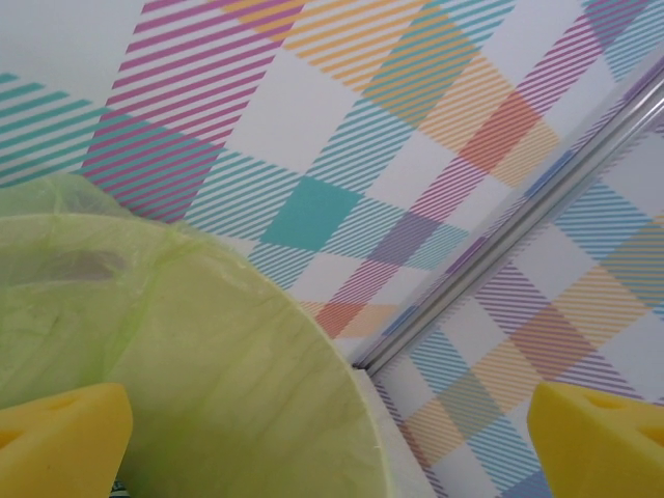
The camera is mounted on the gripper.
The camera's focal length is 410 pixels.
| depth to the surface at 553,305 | 25 inches |
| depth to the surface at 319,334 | 11 inches |
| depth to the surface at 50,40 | 9 inches |
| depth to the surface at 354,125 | 14 inches |
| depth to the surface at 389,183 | 18 inches |
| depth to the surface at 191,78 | 11 inches |
